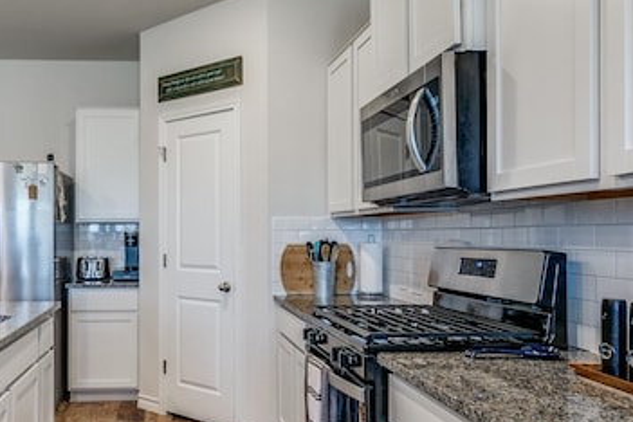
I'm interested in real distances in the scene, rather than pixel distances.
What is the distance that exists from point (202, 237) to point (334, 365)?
74.2 inches

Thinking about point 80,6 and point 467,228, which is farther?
point 80,6

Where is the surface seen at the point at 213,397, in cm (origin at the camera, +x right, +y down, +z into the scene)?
(-62, 113, 361)

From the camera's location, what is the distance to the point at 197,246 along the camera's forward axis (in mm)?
3715

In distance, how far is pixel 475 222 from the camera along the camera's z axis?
2.50m

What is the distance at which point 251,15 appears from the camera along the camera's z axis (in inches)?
140

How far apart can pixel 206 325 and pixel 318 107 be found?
57.4 inches

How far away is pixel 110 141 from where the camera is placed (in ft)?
14.3

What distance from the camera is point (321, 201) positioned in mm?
3502

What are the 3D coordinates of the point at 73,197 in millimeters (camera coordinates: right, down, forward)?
(-1853, -104, 4418)

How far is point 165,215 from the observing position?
388cm

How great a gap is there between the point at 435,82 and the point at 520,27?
0.30 meters

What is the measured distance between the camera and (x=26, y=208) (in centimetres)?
381

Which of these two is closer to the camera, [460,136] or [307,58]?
[460,136]

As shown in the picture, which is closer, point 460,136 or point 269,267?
point 460,136

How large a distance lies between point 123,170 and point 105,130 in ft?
1.06

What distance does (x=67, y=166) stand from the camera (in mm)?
4737

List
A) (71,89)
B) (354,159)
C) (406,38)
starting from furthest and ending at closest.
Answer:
(71,89), (354,159), (406,38)

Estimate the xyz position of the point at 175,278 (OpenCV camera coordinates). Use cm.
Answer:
(-91, 43, 381)

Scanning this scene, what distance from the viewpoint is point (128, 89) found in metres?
4.88

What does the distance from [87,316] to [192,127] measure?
5.10 ft

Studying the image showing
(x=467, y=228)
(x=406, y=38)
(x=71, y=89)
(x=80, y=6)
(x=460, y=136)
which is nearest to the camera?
(x=460, y=136)

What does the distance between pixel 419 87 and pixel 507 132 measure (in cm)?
37
